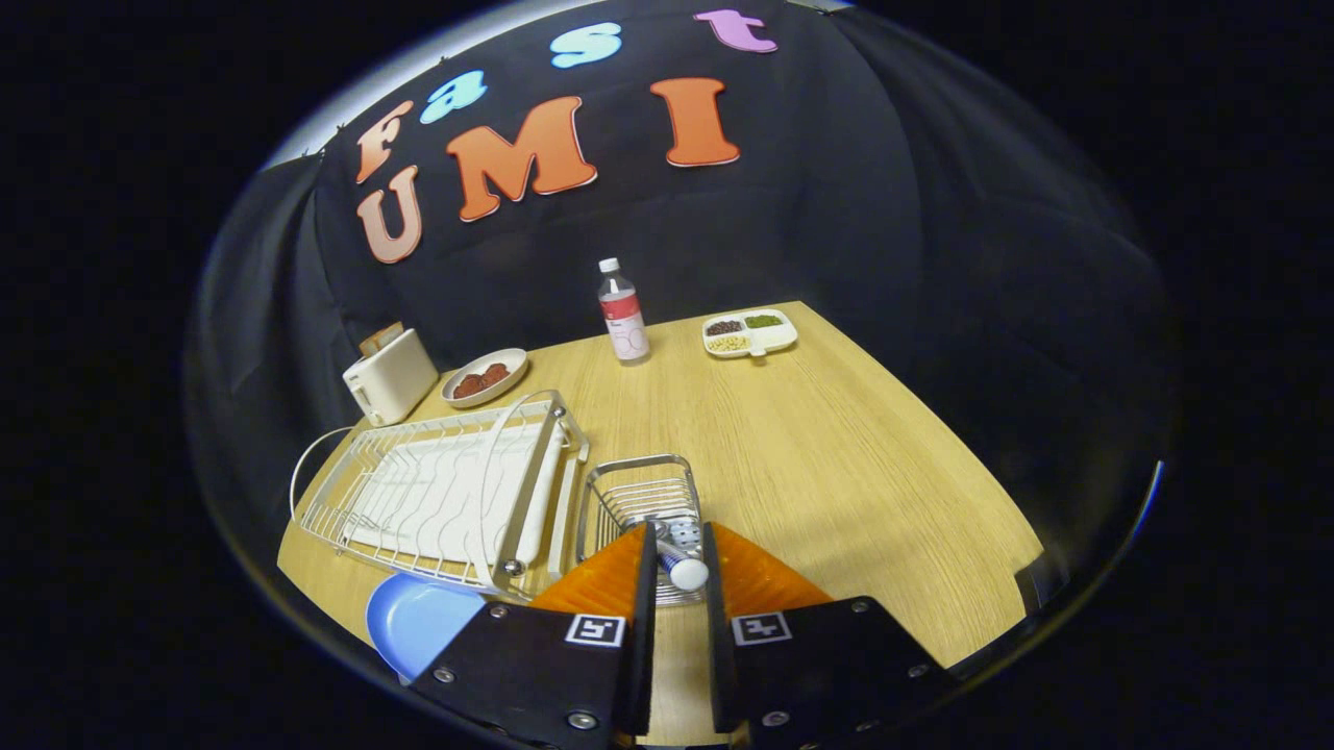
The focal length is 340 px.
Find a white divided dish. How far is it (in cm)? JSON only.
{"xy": [766, 340], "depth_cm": 51.1}
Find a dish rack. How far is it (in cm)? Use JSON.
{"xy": [433, 496], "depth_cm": 32.8}
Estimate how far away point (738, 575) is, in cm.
9.7
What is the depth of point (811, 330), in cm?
54.9
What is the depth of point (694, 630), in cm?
17.7
